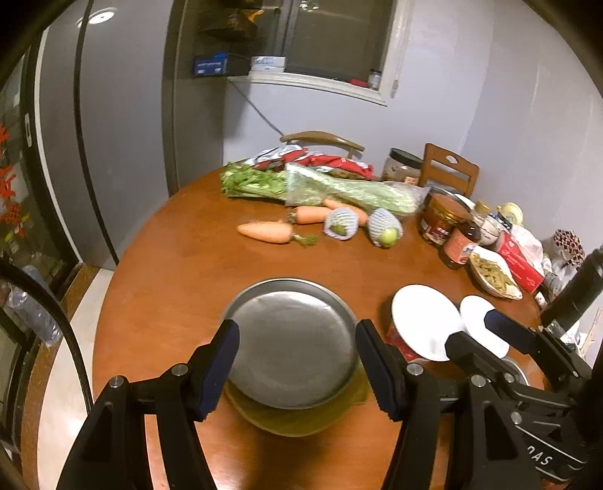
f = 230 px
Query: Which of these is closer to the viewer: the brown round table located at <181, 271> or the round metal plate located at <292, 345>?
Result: round metal plate
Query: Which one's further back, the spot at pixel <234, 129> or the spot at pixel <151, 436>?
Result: spot at pixel <234, 129>
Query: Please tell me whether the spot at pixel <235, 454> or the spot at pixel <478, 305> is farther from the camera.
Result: spot at pixel <478, 305>
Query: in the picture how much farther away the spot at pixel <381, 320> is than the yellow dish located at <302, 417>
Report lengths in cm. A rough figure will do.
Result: 13
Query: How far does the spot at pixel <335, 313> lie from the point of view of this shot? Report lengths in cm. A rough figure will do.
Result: 24
